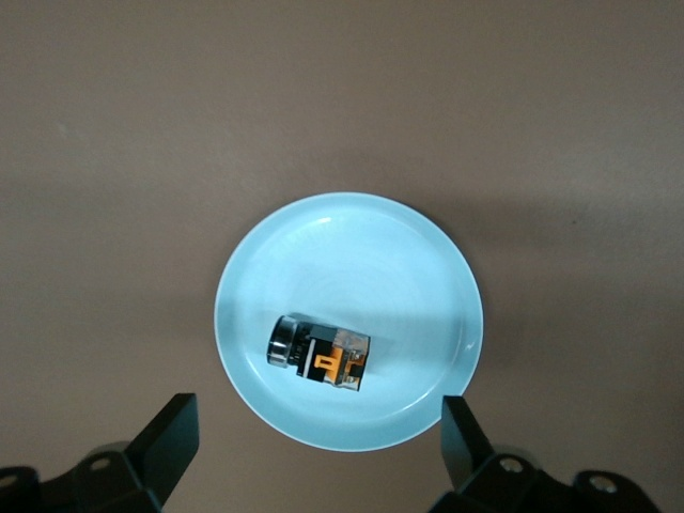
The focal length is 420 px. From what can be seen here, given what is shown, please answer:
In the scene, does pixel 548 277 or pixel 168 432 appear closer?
pixel 168 432

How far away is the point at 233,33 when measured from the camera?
0.911ft

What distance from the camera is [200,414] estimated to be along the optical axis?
32.5cm

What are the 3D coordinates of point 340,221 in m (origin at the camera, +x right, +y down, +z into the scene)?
(-0.003, -0.027, 0.285)

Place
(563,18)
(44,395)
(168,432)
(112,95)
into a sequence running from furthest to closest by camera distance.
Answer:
(44,395) > (112,95) > (563,18) > (168,432)

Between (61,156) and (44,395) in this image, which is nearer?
(61,156)

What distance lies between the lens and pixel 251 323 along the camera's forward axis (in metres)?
0.305

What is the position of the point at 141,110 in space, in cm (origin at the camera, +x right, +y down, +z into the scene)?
(-14.4, -10.6, 29.0)

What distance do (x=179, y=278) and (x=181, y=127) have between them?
0.357 ft

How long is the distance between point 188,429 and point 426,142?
0.224 meters

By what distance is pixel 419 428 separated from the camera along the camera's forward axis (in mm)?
294

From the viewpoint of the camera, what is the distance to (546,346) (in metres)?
0.296

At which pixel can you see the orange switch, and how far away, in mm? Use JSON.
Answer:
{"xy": [322, 360], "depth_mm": 272}

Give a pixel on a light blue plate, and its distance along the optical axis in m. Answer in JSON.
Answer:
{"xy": [347, 322], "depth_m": 0.300}

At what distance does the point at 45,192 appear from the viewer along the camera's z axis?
30.5 cm

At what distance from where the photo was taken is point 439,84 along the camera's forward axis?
0.897ft

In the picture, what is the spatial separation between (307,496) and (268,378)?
0.105m

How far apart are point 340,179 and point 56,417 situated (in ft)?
0.984

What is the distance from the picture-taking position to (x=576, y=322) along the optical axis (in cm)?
29.1
